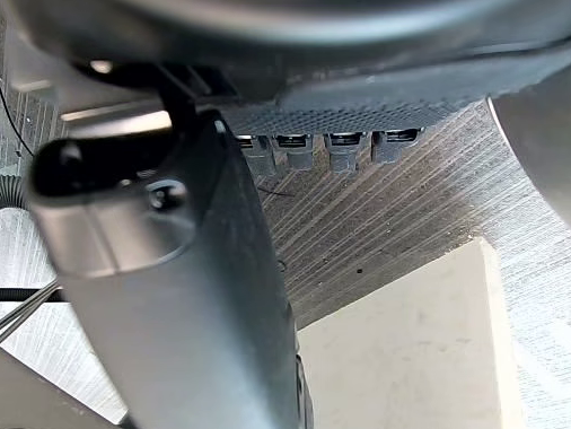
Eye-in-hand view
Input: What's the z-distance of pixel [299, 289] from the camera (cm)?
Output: 95 centimeters.
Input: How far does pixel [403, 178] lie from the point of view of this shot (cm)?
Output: 68 centimeters.
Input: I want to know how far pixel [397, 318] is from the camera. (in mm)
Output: 651 millimeters.
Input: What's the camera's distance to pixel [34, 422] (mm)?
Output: 229 millimeters.
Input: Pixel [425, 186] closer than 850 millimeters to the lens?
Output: Yep.
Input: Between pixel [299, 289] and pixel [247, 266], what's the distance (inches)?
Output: 36 inches.
